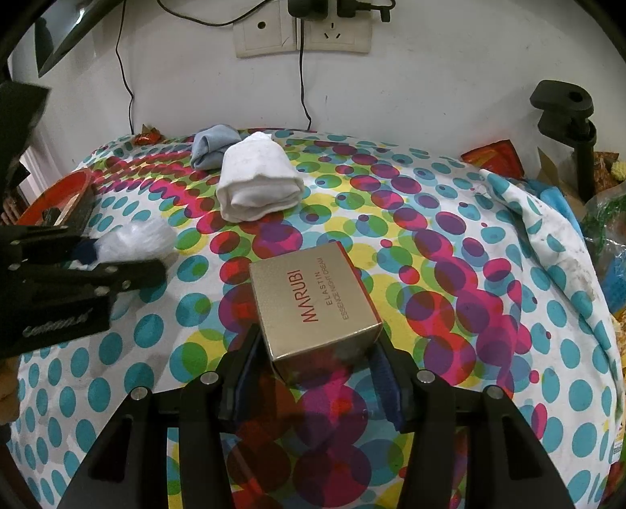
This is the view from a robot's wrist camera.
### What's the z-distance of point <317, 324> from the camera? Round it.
about 8 cm

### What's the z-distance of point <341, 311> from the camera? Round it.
about 9 cm

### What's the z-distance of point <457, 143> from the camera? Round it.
about 25 cm

